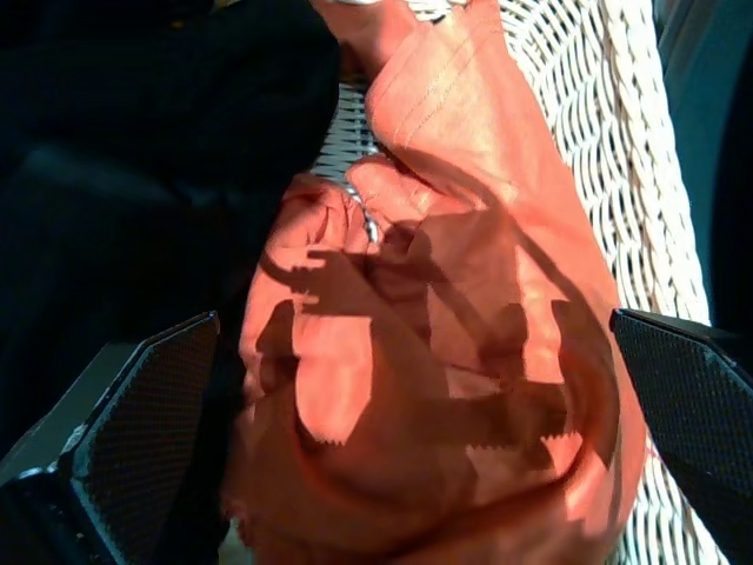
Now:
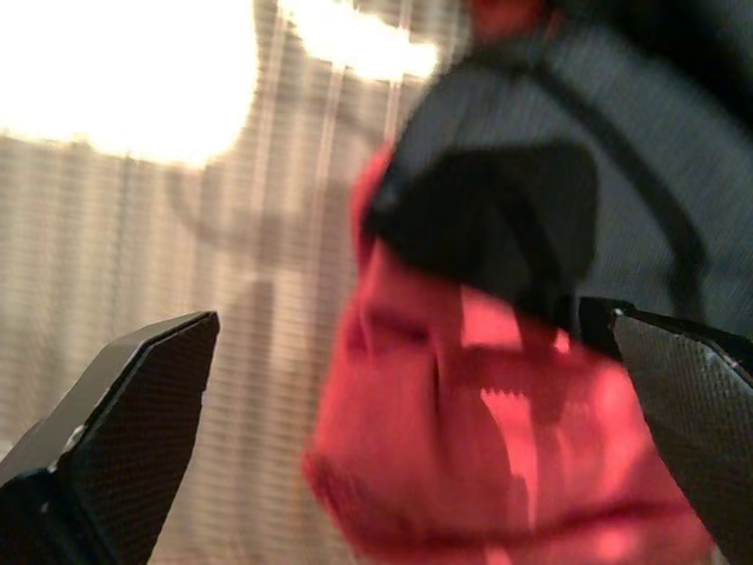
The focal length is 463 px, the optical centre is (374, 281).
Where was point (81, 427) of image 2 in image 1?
on the gripper
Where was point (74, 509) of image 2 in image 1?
on the gripper
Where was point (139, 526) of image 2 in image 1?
on the gripper
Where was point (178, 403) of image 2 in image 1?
on the gripper
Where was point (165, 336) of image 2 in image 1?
on the gripper
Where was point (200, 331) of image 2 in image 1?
on the gripper
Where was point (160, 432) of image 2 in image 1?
on the gripper
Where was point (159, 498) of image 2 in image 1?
on the gripper
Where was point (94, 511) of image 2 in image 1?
on the gripper
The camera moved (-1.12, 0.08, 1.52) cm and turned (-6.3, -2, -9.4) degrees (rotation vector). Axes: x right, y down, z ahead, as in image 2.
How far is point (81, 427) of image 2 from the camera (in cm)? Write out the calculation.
In image 1: it moves with the camera, so can't triangulate
Depth ≈ 6.4 cm
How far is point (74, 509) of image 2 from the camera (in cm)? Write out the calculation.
In image 1: it moves with the camera, so can't triangulate
Depth ≈ 6.1 cm
